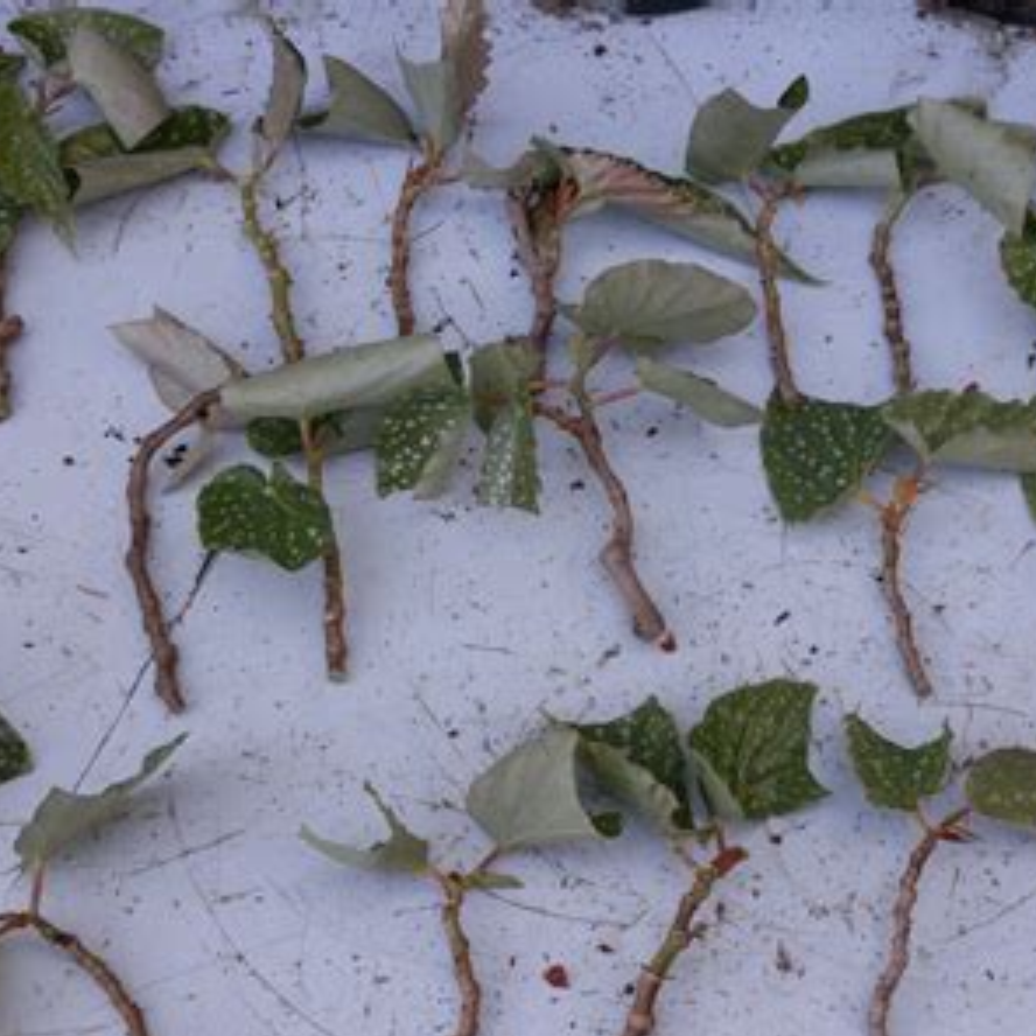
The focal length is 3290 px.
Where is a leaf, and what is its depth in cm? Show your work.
Pixel: (337, 383)
Edge pixels: (222, 407), (446, 358)
Span in the image = sqrt((446 - 222)^2 + (407 - 358)^2) = 229 px
Physical span: about 7.3 cm
Distance = focal length * physical span / span in the image = 3290 * 7.3 / 229 = 104.9 cm
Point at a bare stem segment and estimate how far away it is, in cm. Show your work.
Pixel: (145, 540)
Edge pixels: (162, 701), (173, 414)
Span in the image = sqrt((173 - 162)^2 + (701 - 414)^2) = 287 px
Physical span: about 9.0 cm
Distance = focal length * physical span / span in the image = 3290 * 9.0 / 287 = 103.2 cm
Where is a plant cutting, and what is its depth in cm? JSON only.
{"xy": [5, 925], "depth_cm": 97.6}
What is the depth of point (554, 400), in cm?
109.5
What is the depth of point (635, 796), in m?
0.997
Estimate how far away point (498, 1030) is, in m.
0.981
